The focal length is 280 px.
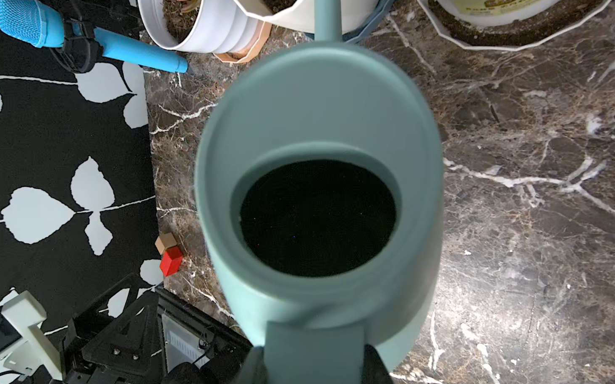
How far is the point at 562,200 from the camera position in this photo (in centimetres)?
24.5

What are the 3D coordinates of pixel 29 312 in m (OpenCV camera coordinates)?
(-0.281, 0.114, 0.285)

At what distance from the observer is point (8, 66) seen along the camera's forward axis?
0.48m

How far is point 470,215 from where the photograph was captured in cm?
28.8

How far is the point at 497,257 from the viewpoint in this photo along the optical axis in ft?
0.92

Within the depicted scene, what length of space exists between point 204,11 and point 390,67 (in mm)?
290

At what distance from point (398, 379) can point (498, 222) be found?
0.751 ft

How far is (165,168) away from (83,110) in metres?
0.18

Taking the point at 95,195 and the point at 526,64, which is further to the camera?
the point at 95,195

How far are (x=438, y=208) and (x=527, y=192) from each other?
0.25 metres

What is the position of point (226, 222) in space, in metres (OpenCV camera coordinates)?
(-0.022, 0.008, 0.079)

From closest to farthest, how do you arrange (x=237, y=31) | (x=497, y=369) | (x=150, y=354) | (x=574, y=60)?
(x=574, y=60)
(x=497, y=369)
(x=150, y=354)
(x=237, y=31)

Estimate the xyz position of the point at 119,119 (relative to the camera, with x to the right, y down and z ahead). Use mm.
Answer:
(-411, -147, 623)

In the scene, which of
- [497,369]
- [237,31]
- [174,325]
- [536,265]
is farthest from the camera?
[174,325]

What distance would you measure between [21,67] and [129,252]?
38.8cm

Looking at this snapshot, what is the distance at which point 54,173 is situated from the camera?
548mm

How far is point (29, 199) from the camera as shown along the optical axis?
1.719ft

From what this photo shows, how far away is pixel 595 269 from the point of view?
0.24 metres

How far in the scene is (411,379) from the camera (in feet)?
1.16

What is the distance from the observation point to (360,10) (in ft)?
0.93

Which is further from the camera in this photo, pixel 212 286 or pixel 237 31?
pixel 212 286

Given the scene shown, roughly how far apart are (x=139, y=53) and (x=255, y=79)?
1.496 feet

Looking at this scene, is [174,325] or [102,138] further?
[174,325]
